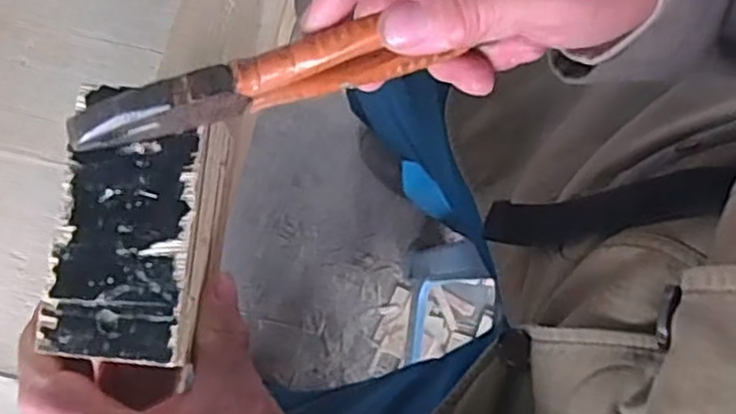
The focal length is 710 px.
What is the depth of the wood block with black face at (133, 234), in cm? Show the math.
Edges: (200, 126), (150, 370)
Physical size: about 11.7 cm
Apparent size = sqrt((200 - 150)^2 + (370 - 126)^2) = 249 px
Depth = focal length * physical size / apparent size = 710 * 11.7 / 249 = 33.4 cm
